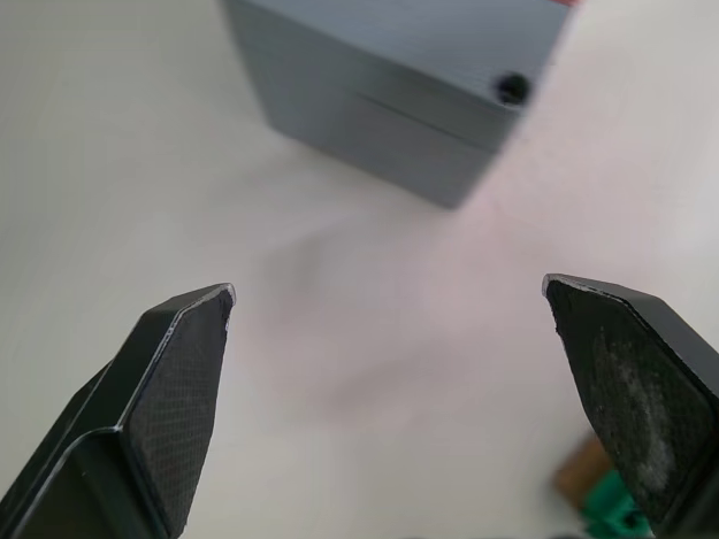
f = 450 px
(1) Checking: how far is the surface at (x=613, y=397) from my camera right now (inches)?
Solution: 3 inches
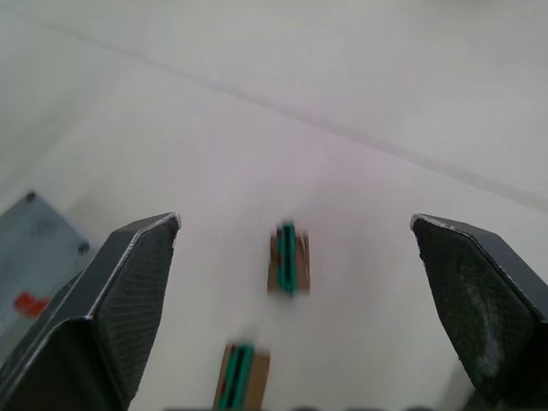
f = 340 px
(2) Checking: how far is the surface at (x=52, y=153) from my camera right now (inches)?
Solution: 11 inches
